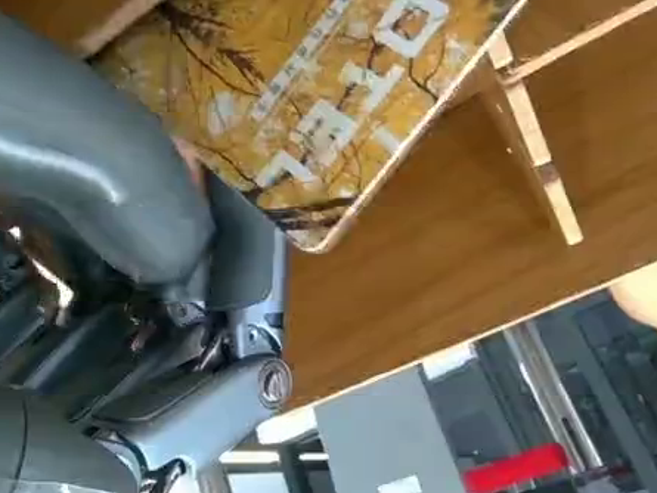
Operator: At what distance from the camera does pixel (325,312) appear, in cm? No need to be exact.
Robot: 21 centimeters
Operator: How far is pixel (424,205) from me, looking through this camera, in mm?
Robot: 204 millimeters
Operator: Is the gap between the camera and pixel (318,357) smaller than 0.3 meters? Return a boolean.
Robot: true
